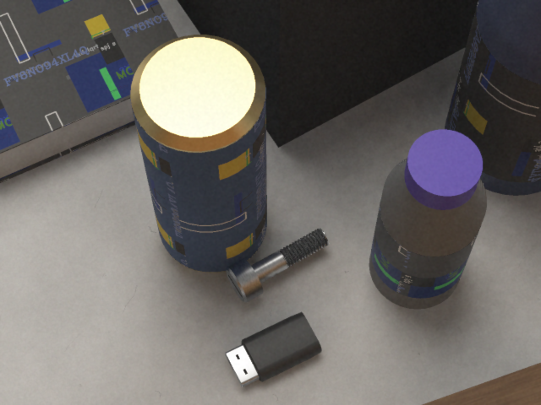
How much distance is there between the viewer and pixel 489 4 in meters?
0.487

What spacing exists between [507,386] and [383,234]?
3.33 inches

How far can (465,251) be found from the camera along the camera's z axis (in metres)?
0.513

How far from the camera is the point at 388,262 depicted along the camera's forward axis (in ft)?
1.743

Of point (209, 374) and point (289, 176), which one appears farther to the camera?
point (289, 176)

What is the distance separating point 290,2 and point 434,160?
89 millimetres

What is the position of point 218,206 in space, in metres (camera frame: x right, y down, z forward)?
(-0.022, 0.002, 0.500)

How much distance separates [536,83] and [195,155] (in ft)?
0.486

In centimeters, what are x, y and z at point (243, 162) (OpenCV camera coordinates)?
(-1.1, -1.6, 47.6)

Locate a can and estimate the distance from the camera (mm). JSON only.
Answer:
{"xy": [204, 148], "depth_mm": 453}

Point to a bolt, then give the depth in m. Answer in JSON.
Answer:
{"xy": [272, 265], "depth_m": 0.558}

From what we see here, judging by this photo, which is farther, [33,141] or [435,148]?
[33,141]

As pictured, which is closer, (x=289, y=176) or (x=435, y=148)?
(x=435, y=148)

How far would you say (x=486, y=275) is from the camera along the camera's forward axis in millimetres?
571

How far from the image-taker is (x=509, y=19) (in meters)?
0.480

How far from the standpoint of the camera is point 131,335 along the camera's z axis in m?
0.559

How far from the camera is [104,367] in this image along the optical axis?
1.811ft

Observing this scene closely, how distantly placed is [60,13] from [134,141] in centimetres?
7.5

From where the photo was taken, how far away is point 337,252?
1.891 ft
